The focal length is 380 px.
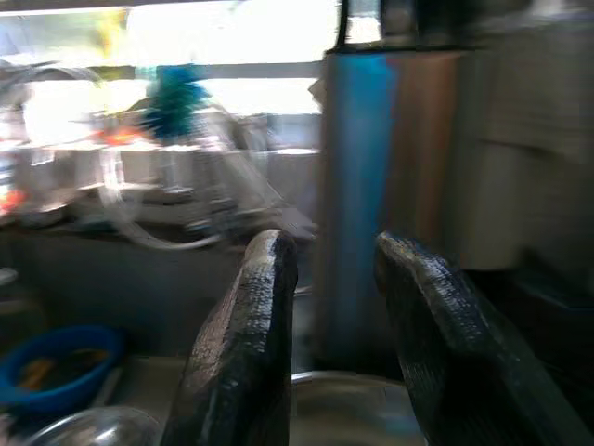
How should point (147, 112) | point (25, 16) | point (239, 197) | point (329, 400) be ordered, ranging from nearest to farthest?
point (329, 400), point (147, 112), point (239, 197), point (25, 16)

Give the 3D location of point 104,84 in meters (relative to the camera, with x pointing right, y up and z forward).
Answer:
(-0.314, 0.214, 0.601)

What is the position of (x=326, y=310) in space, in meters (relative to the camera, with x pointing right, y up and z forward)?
(0.024, -0.075, 0.285)

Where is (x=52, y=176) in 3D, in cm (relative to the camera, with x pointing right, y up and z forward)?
(-43.0, 6.7, 64.6)

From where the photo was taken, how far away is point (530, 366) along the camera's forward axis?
5.6cm

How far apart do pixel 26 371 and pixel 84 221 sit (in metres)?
0.253

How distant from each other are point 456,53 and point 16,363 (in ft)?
2.407

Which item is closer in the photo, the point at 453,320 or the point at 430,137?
the point at 453,320

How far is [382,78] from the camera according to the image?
0.758ft

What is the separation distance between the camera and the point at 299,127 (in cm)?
57.6

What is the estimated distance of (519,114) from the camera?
0.361 metres

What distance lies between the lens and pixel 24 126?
2.056 ft

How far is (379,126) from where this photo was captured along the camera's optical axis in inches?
9.38

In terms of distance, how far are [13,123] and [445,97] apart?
69.7 centimetres

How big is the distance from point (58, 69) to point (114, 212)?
0.219 m

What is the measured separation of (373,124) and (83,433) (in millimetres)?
522

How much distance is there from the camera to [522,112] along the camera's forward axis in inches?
14.17

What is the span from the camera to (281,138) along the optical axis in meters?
0.584

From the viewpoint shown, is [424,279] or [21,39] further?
[21,39]

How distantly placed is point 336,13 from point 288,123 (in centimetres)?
32.2

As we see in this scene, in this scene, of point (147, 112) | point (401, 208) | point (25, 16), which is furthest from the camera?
point (25, 16)

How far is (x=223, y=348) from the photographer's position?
0.057 m
